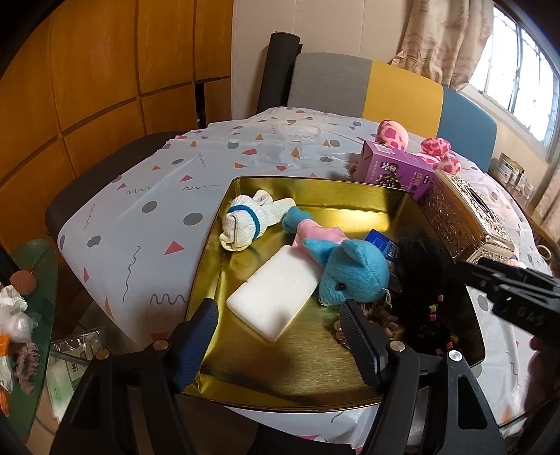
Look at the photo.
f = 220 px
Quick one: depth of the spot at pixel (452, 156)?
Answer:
Roughly 0.275 meters from the viewpoint.
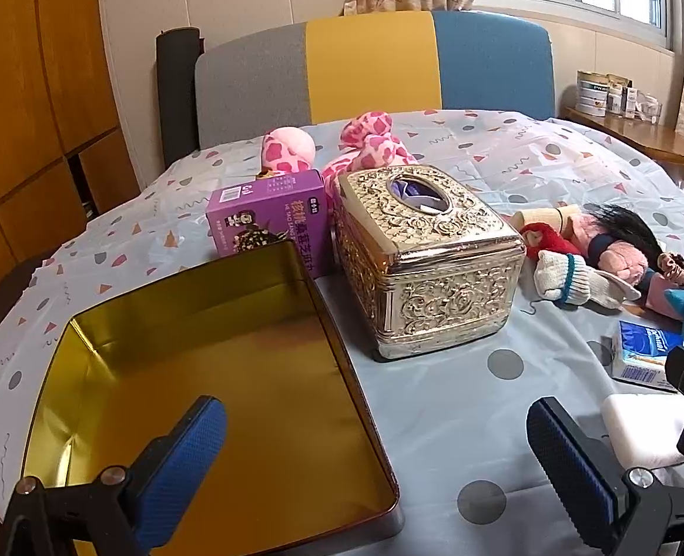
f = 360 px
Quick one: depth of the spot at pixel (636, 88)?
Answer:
Roughly 0.998 meters from the viewpoint.
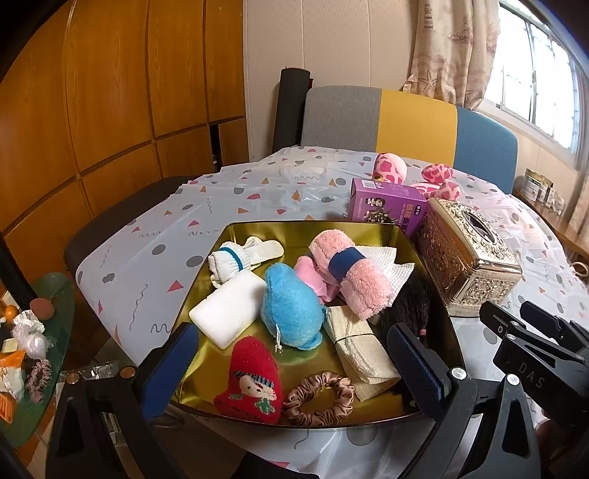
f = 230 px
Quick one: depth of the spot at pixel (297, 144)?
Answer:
Roughly 1.116 meters from the viewpoint.
